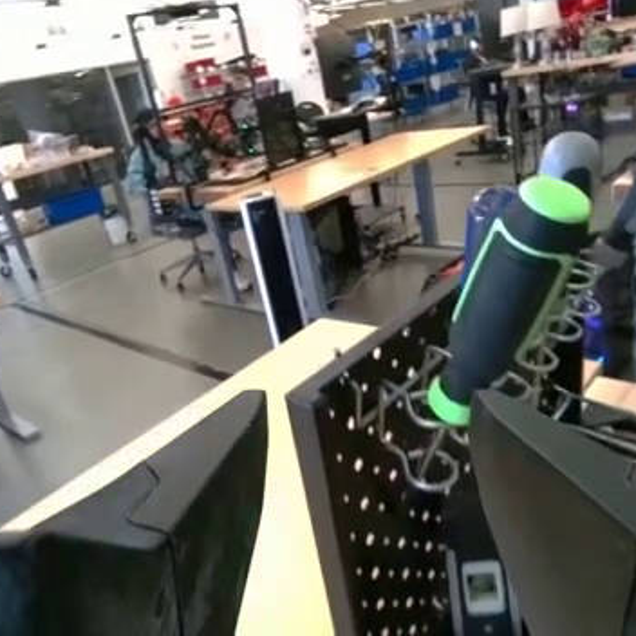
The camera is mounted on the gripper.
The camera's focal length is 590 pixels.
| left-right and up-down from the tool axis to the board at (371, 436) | Right 0.5 inches / down 3.8 inches. |
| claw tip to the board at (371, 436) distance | 7.1 inches. |
